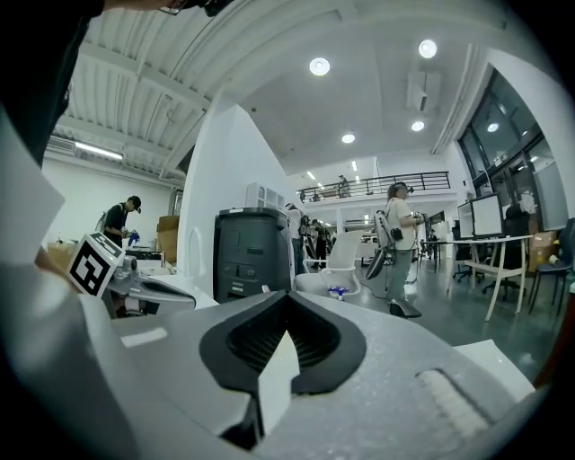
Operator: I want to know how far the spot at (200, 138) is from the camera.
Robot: 95.6 cm from the camera.
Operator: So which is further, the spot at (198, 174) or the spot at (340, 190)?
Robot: That's the spot at (340, 190).
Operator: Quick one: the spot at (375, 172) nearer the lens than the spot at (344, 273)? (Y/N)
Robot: N.
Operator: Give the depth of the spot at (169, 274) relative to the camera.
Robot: Close to 90.2 cm.
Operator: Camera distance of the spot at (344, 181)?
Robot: Somewhere near 584.2 cm.
